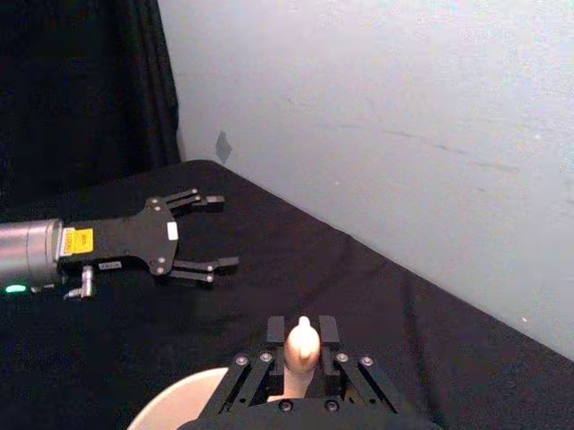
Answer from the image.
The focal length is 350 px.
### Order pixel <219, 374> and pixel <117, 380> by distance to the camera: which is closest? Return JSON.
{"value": "pixel <219, 374>"}

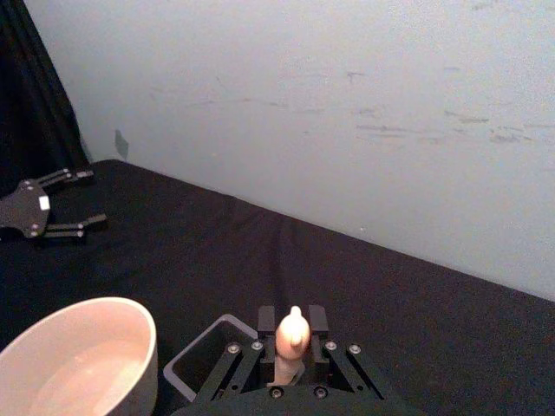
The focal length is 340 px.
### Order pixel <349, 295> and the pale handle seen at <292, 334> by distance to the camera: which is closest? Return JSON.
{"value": "pale handle seen at <292, 334>"}

